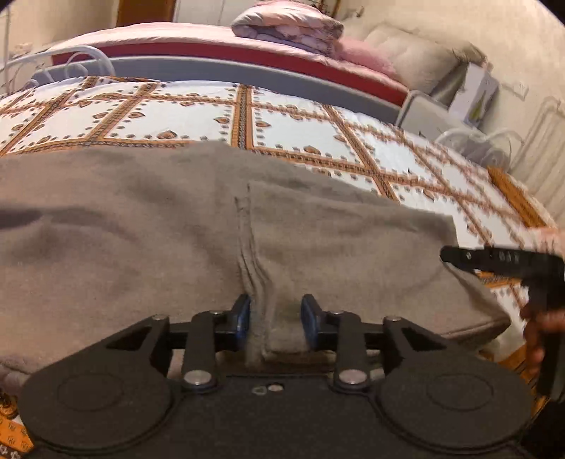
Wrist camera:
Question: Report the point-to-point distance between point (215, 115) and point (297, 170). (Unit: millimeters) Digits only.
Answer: 204

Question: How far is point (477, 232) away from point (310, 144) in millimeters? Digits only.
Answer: 317

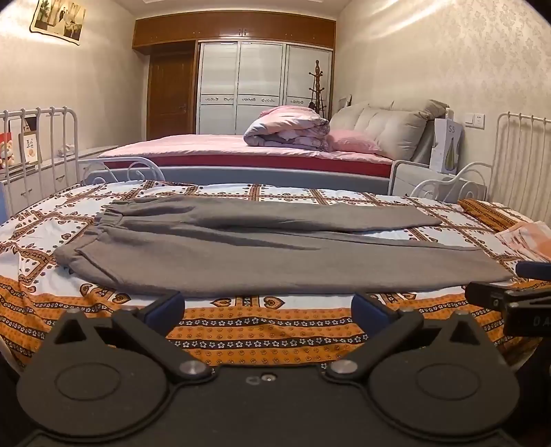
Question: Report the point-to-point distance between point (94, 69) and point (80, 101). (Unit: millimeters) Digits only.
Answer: 564

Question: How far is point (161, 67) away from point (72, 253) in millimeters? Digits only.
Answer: 4677

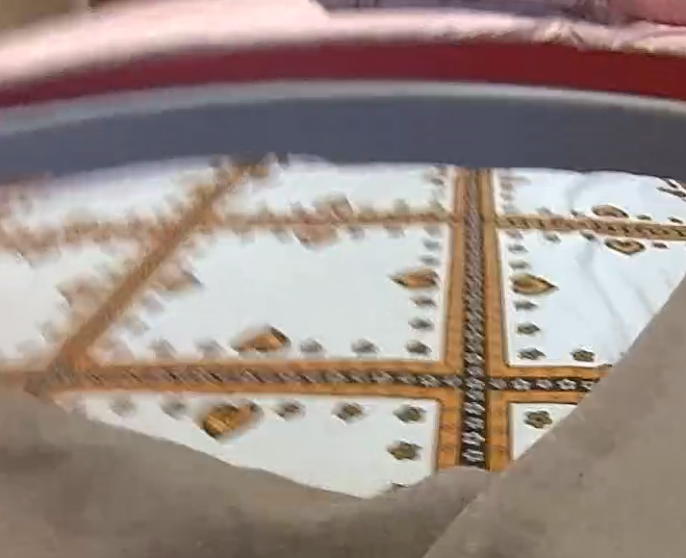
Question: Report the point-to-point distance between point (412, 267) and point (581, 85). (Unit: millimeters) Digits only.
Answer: 812

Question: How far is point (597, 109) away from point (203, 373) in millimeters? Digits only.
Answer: 909

